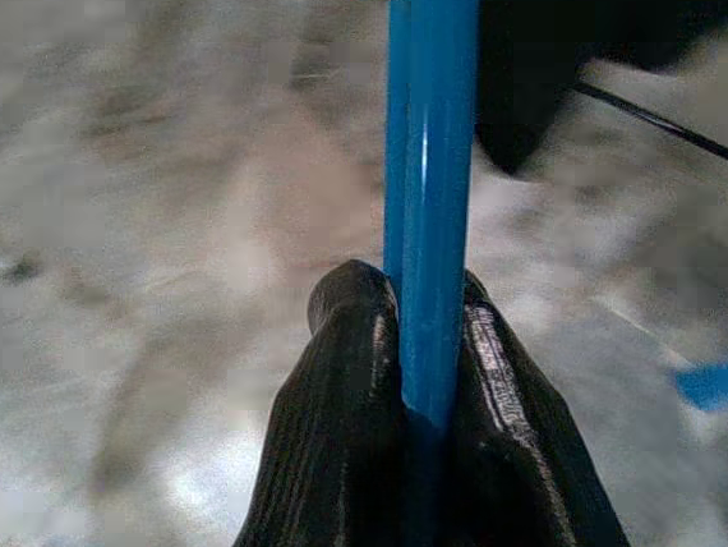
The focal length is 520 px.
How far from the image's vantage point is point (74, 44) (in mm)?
962

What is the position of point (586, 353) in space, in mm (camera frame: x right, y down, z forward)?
(342, 122, 812)

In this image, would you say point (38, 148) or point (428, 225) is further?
point (38, 148)

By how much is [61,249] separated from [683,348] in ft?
3.280

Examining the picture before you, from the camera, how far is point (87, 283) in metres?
0.814

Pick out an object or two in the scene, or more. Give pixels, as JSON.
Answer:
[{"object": "blue hanger", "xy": [431, 178]}]

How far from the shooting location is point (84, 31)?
38.32 inches

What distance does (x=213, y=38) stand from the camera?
0.979m

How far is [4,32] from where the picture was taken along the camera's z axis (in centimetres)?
96.5

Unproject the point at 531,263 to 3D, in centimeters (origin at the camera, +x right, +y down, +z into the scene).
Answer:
(27.2, -1.6, 85.2)

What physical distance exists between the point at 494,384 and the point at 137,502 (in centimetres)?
77.2

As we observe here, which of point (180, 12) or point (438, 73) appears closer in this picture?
point (438, 73)

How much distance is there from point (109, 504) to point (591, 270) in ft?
2.607

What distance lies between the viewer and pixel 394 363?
65mm

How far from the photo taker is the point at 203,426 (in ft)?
2.424

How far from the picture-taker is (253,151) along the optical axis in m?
0.894

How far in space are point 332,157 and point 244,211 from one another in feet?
0.586

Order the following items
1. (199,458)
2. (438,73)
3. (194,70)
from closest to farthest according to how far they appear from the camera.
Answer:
(438,73) < (199,458) < (194,70)
